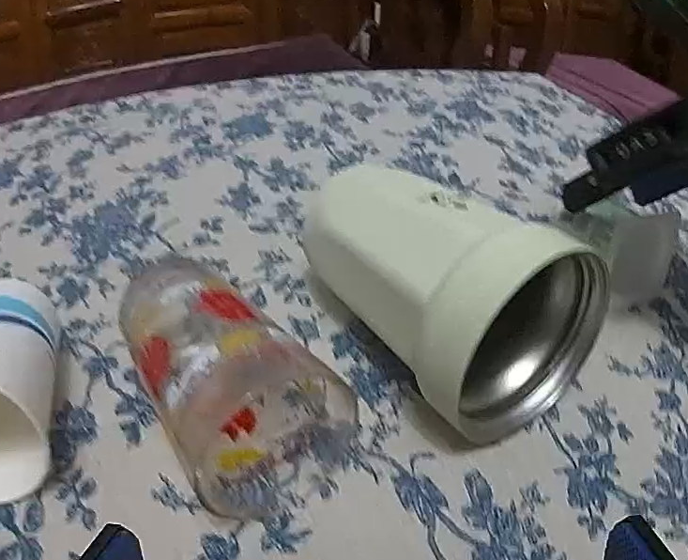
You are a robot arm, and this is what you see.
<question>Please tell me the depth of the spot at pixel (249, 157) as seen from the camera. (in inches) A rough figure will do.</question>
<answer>18 inches.</answer>
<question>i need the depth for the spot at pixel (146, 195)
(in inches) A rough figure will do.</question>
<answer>16 inches.</answer>
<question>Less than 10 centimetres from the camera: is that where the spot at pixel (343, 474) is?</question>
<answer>No.</answer>
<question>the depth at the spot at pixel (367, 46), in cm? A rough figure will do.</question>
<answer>110 centimetres.</answer>
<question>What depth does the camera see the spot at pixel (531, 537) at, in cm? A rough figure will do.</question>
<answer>20 centimetres.</answer>
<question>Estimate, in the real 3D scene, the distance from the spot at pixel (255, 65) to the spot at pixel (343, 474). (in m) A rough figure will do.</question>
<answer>0.98 metres.</answer>
